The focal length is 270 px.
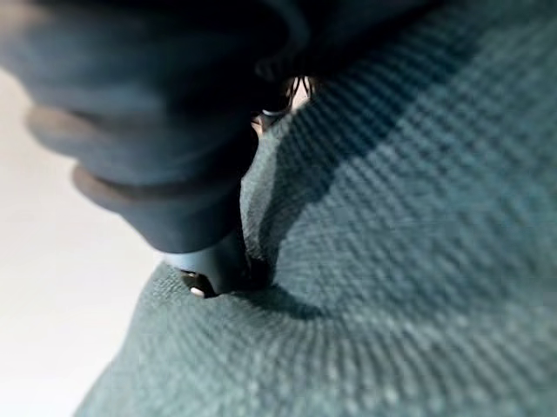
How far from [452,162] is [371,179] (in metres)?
0.017

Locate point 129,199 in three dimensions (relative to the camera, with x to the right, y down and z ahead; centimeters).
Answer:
(-3.3, -0.5, 6.6)

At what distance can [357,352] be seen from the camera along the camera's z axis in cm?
6.1

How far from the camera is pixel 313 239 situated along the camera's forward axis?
3.07 inches

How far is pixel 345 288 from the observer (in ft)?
0.227

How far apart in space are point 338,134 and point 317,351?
56 mm

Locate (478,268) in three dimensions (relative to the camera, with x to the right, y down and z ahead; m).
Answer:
(0.040, 0.009, 0.051)

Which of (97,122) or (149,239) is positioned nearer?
(97,122)

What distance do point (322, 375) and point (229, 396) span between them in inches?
0.94

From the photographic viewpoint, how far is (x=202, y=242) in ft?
0.260

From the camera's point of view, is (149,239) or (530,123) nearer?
(530,123)

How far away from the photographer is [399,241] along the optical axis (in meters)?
0.062

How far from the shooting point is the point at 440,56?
5.8cm

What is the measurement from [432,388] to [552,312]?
2.4 centimetres

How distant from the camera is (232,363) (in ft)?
0.242

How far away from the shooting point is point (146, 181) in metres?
0.064

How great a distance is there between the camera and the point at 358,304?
66 mm

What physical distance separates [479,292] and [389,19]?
0.061 m

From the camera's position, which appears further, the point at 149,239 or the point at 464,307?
the point at 149,239

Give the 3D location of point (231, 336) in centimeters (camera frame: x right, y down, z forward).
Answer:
(-1.0, 3.4, 8.1)

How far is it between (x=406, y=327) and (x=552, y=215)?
32mm
